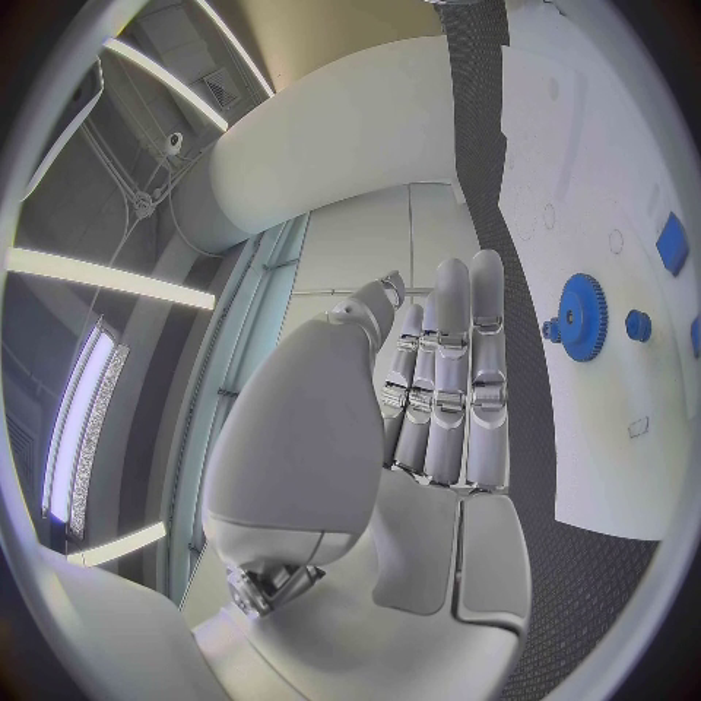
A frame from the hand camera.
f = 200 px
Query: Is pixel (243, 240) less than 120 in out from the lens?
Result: Yes
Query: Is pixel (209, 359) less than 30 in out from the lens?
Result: No
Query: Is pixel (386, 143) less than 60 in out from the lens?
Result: Yes
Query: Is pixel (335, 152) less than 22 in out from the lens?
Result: No
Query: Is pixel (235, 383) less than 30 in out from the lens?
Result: No
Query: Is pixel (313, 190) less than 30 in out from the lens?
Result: No
